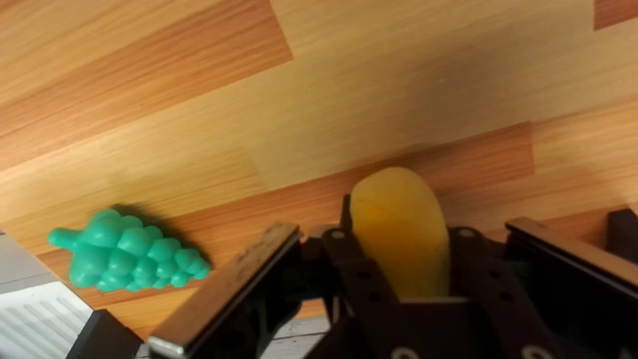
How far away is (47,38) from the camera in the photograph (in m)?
0.158

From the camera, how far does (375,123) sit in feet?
0.549

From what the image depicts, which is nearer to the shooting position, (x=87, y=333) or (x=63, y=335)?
(x=87, y=333)

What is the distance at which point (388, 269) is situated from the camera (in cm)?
12.8

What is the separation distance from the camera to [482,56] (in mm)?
145

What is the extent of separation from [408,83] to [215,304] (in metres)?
0.115

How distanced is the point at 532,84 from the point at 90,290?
0.304 m

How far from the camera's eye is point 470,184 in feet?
0.596

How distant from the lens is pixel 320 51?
150 mm

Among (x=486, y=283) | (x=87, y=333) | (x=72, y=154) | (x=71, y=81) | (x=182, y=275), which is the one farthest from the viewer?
(x=87, y=333)

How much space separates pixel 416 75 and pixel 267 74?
63mm

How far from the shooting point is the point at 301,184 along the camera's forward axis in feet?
0.630

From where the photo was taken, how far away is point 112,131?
0.184m

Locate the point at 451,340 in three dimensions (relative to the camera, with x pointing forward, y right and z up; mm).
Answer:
(84, 30, -37)

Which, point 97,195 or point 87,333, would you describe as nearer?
point 97,195

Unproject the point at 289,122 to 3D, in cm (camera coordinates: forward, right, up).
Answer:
(17.2, -1.5, 2.7)

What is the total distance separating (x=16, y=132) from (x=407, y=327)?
8.52 inches

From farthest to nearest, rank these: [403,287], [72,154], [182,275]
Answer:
[182,275]
[72,154]
[403,287]

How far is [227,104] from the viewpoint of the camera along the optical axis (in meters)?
0.169

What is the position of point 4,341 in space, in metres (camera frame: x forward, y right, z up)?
(0.328, -0.283, -0.144)

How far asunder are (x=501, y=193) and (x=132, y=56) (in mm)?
184

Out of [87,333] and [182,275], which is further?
[87,333]

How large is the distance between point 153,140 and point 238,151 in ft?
0.141
